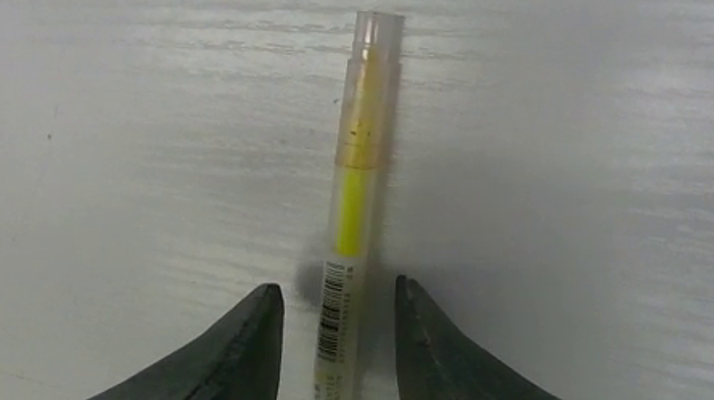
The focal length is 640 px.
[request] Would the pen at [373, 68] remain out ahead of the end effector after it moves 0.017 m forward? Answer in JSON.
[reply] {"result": true}
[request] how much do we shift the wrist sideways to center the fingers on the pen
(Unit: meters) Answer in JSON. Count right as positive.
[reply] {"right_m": 0.008}
